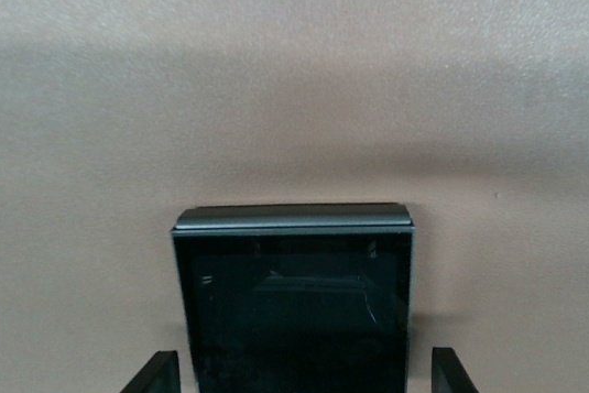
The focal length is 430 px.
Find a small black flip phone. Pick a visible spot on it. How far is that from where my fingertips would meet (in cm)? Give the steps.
Where the fingertips would meet: at (308, 357), depth ~ 16.4 cm
Small black flip phone: at (296, 317), depth ~ 13.2 cm
Forward = object depth - fingertip depth = 13.2 - 16.4 = -3.2 cm
Right of the fingertips ~ -0.1 cm
Down from the fingertips ~ -2.5 cm
Distance = sqrt(forward**2 + right**2 + down**2) = sqrt((-3.2)**2 + (-0.1)**2 + (-2.5)**2) = 4.1 cm
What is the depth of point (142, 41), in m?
0.121
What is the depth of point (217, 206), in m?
0.137
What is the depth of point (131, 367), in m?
0.156
